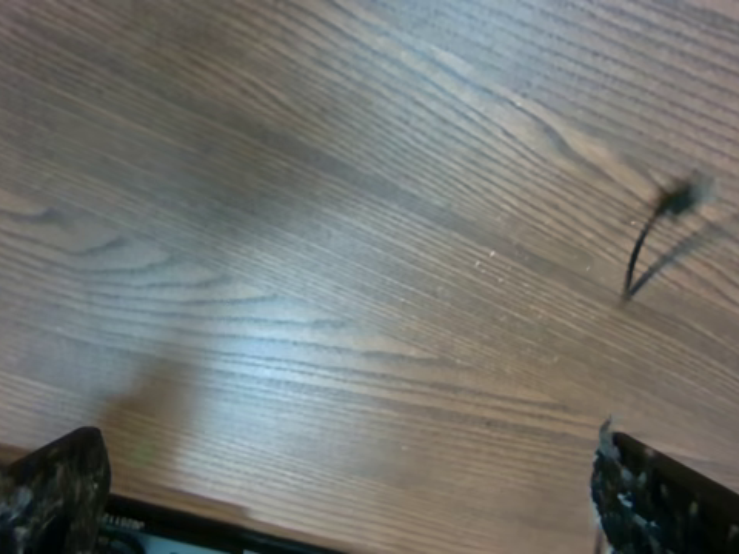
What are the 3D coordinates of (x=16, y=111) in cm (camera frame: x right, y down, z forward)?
(-18.0, -8.4, 24.7)

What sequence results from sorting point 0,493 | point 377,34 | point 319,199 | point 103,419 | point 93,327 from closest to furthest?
point 0,493, point 377,34, point 319,199, point 93,327, point 103,419

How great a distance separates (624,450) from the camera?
0.284 ft

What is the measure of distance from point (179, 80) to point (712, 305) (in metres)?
0.36

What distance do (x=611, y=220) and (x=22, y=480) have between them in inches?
12.38

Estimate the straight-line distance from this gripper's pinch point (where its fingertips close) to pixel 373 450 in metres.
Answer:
0.29

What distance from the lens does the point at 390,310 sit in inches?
12.57

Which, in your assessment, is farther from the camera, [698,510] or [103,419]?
[103,419]

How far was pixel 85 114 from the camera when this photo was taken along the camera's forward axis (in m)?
0.25

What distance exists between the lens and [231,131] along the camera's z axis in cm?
26.2

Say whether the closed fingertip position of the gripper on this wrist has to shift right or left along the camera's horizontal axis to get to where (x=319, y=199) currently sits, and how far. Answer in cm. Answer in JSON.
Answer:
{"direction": "left", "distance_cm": 2.5}

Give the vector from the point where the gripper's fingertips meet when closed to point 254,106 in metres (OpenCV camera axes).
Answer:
(-0.056, -0.122, 0.163)

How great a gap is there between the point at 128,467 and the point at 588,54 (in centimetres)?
39.6

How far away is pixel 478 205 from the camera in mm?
294

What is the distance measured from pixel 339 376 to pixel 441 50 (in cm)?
20.8

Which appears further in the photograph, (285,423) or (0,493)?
(285,423)

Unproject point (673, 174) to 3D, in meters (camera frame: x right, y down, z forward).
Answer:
(0.179, -0.060, 0.298)

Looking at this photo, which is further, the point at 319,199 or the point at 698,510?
the point at 319,199

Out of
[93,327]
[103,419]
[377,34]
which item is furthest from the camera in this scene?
[103,419]

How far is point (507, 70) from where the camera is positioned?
0.26 metres

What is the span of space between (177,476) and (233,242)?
194mm

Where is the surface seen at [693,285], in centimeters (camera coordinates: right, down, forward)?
(21.3, 0.6, 33.3)

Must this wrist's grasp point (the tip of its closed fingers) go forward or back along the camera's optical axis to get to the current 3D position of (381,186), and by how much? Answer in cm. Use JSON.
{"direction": "forward", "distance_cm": 18.9}

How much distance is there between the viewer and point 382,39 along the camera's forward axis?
0.25 metres

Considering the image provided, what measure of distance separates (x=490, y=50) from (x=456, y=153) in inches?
2.14

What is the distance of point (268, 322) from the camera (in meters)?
0.31

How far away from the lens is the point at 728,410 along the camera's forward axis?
1.268ft
